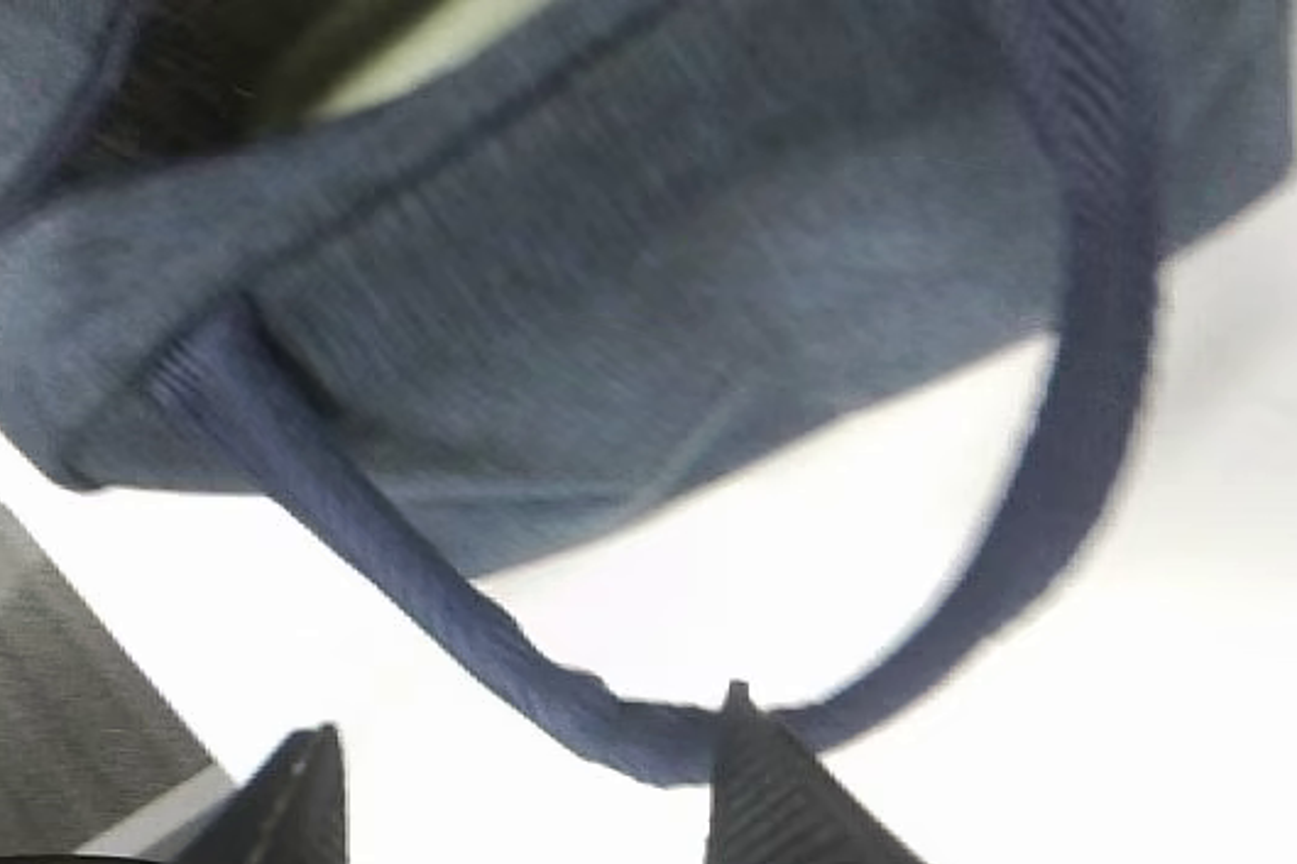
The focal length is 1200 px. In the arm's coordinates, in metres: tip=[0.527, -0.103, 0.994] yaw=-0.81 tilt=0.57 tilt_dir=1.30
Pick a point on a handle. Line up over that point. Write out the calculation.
Handle: at (554, 696)
Going straight down, the gripper lands at: (646, 735)
Offset right in the picture ~ -0.011 m
Offset up in the picture ~ 0.006 m
Picture right, in the arm's axes = (cos(yaw), sin(yaw)) = (cos(-0.81), sin(-0.81)) = (0.689, -0.724)
Picture up, in the arm's axes = (-sin(yaw), cos(yaw)) = (0.724, 0.689)
Move = offset right * picture right + offset up * picture up = -0.011 * (0.689, -0.724) + 0.006 * (0.724, 0.689) = (-0.003, 0.012) m
New position = tip + move = (0.527, -0.103) + (-0.003, 0.012) = (0.524, -0.091) m
Length of the move = sqrt((-0.003)**2 + 0.012**2) = 0.012 m
Lined up already (within 0.02 m)? 0.012 < 0.02, so yes
